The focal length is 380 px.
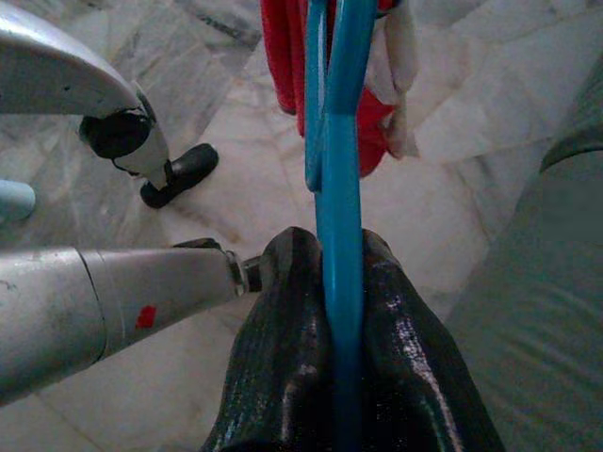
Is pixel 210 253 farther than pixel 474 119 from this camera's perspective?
No

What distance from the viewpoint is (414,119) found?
2.472 feet

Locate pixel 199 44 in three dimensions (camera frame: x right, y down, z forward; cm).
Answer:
(-22.8, -40.8, 83.3)

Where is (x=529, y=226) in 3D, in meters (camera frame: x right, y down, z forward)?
(0.230, -0.003, 0.383)

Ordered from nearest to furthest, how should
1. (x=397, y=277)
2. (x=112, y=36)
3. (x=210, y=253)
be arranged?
(x=397, y=277) < (x=210, y=253) < (x=112, y=36)

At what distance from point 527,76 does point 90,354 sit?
850mm

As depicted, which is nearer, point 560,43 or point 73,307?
point 73,307

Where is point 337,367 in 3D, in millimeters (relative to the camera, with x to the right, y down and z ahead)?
(6, 23, 63)

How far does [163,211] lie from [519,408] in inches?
27.28

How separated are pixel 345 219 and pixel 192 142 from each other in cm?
78.5

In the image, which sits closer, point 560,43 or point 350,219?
point 350,219

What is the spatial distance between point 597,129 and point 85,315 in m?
0.48

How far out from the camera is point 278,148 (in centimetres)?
77.1

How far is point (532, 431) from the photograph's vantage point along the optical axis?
11.33 inches

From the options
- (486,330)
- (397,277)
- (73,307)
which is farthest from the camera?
(486,330)

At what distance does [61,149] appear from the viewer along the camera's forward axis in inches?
33.23

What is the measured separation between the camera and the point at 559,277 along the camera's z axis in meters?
0.32

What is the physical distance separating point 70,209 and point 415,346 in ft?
3.05

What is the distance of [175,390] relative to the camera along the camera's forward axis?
73.3cm

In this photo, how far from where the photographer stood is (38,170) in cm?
84.6

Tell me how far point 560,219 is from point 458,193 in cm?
37.8

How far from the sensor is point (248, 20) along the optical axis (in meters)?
0.83

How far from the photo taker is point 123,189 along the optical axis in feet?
2.65
